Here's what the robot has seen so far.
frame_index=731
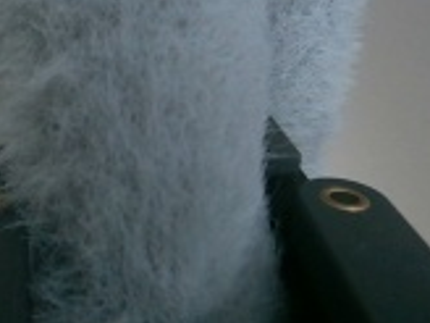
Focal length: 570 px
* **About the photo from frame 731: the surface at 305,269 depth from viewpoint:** 7.8 cm
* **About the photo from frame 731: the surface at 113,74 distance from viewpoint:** 7.0 cm
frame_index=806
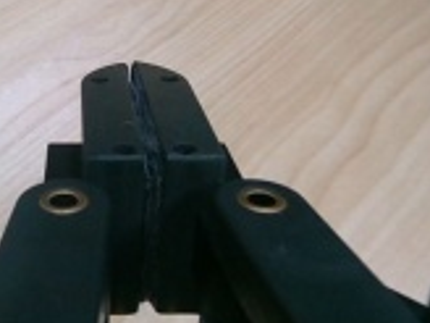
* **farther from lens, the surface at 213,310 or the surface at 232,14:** the surface at 232,14
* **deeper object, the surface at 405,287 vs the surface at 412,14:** the surface at 412,14
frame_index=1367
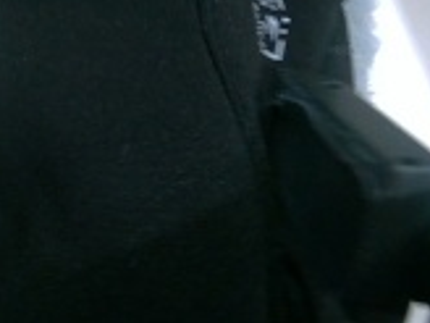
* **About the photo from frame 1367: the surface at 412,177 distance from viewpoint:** 8.2 cm
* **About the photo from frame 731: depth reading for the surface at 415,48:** 26.1 cm
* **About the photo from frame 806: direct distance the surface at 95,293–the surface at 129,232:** 2.6 cm
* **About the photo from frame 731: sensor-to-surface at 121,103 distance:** 7.0 cm
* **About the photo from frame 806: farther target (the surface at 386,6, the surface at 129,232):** the surface at 386,6
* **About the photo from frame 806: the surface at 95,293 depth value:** 6.0 cm
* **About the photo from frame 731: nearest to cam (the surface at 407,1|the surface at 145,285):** the surface at 145,285
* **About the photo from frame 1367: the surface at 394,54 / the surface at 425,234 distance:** 14.4 cm
